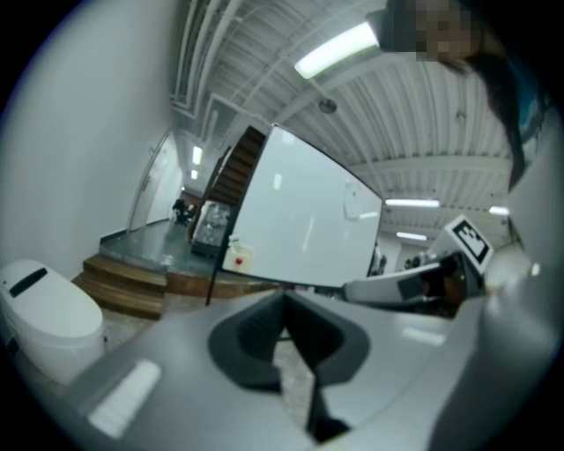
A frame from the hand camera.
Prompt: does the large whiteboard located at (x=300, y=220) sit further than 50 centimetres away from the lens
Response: yes

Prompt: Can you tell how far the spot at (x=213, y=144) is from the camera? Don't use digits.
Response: two hundred eighty-four centimetres

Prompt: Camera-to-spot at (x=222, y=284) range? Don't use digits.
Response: one hundred sixty-three centimetres

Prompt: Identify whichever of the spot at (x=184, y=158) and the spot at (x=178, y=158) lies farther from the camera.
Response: the spot at (x=184, y=158)

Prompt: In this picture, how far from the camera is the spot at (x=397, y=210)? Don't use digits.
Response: three hundred thirty-six centimetres

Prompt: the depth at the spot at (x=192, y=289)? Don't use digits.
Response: one hundred forty-two centimetres

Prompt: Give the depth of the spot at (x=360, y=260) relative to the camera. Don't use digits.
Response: one hundred four centimetres

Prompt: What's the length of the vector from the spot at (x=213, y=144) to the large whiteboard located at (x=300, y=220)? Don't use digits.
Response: three hundred forty-four centimetres

